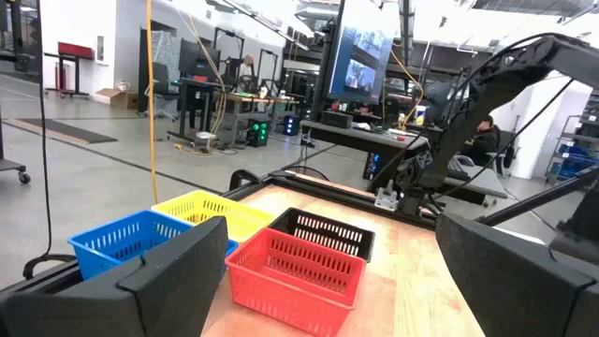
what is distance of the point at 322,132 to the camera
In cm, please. 122.2
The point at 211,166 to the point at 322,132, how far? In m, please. 2.334
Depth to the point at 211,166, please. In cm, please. 329.9
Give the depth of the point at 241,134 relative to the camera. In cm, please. 450.8
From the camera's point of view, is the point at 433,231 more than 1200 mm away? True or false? False.
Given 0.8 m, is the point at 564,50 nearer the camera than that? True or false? True.
